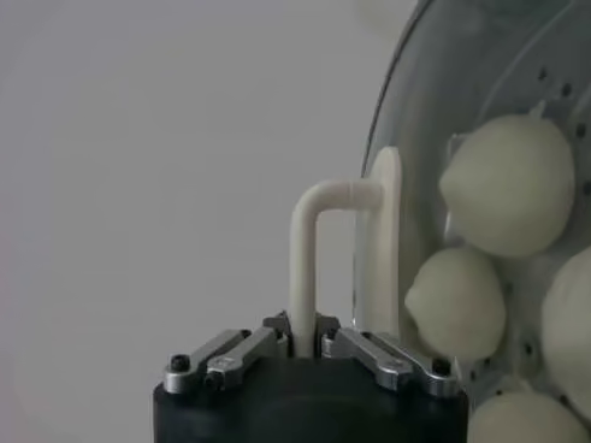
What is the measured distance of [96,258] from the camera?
0.50m

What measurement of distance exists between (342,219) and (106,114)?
339 mm

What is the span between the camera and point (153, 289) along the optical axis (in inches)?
19.91

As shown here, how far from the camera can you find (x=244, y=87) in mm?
521

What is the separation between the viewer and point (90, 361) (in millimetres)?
493

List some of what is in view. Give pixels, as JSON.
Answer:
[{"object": "baozi", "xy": [506, 182]}]

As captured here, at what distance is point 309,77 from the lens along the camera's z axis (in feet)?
1.73

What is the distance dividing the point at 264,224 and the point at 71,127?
0.921 feet

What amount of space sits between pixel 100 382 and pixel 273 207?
0.31 meters

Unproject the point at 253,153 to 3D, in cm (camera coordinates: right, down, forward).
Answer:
(-5.6, -9.0, 52.2)

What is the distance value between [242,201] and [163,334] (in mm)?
199

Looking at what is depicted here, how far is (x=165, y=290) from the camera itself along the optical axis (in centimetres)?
50.8

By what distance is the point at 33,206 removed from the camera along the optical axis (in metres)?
0.50

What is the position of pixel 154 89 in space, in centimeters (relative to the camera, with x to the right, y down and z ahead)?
(-18.4, -17.2, 51.1)

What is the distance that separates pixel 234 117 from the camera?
52.0 centimetres
